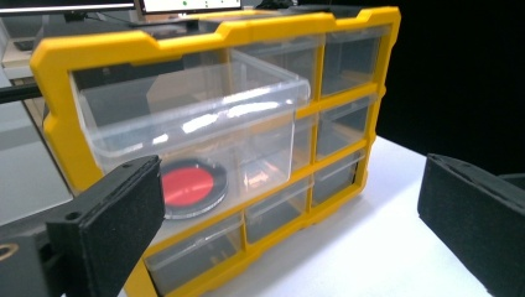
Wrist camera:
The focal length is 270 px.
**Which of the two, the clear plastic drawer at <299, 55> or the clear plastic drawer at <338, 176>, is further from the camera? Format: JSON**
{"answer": "clear plastic drawer at <338, 176>"}

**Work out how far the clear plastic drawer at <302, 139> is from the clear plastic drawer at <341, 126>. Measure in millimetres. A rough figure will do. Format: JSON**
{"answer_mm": 75}

